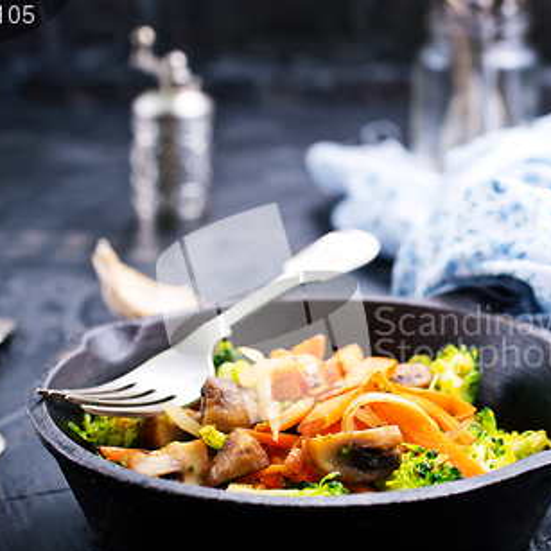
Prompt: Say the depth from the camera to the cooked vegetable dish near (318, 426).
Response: 0.460 meters

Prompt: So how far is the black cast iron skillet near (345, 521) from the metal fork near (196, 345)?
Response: 0.136 meters

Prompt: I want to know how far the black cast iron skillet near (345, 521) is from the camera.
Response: 0.402 meters

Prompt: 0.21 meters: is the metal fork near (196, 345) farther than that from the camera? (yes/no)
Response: yes

